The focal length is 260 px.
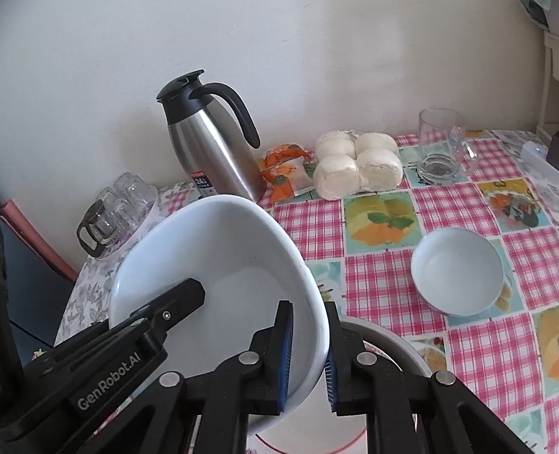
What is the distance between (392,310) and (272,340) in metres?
0.242

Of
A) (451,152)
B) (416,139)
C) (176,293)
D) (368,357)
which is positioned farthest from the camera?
(416,139)

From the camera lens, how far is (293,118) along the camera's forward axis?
546mm

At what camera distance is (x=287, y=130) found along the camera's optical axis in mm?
571

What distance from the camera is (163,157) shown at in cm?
65.2

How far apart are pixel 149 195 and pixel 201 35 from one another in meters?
0.431

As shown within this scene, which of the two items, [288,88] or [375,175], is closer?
[375,175]

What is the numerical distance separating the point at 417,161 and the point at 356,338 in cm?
44.9

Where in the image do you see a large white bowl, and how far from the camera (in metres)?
(222,264), 0.155 metres

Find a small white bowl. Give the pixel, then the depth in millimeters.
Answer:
[457,270], 249 millimeters

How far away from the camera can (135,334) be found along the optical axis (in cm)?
8.2

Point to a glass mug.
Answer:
(440, 145)

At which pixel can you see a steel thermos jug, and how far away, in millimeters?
(209,150), 405 millimeters

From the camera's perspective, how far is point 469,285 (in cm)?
23.0

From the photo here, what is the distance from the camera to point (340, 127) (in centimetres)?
54.9

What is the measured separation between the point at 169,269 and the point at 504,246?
0.399 meters

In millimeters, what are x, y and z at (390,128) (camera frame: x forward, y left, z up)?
(528, -252, 232)

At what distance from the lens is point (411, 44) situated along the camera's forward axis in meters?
0.374

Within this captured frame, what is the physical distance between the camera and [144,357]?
0.266ft

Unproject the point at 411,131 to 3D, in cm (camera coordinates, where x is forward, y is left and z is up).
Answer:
(52.2, -30.3, 22.9)

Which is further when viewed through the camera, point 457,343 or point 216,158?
point 216,158
